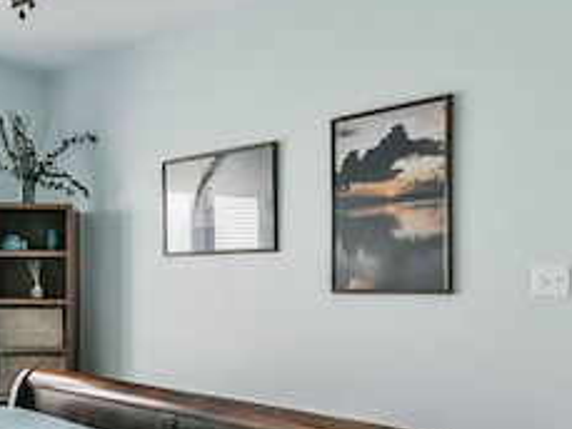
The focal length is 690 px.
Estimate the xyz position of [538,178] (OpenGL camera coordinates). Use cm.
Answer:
(87, 11, -269)

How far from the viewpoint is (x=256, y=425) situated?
6.79 feet

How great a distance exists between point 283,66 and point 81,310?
1994mm

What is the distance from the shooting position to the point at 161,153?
388 cm

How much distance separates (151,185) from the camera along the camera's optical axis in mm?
3916

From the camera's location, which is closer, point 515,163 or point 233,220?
point 515,163

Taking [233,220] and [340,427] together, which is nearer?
[340,427]

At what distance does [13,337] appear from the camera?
3.83 m

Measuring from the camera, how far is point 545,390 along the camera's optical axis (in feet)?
8.54

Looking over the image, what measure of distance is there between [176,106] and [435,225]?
65.8 inches

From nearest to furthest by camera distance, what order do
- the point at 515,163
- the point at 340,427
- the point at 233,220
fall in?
the point at 340,427
the point at 515,163
the point at 233,220

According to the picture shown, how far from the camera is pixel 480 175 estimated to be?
9.20 feet

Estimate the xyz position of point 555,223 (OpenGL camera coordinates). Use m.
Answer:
(0.92, -0.05, -2.64)

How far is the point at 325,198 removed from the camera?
125 inches

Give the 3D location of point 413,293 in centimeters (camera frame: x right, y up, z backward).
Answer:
(49, -33, -289)

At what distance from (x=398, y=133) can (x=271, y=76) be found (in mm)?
775

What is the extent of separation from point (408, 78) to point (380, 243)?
2.23ft

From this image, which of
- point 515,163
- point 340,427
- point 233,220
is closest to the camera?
point 340,427

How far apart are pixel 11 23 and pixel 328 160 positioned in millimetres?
1921

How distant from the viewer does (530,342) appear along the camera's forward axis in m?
2.65

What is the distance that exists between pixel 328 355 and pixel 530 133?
120 cm

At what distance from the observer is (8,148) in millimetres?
4051
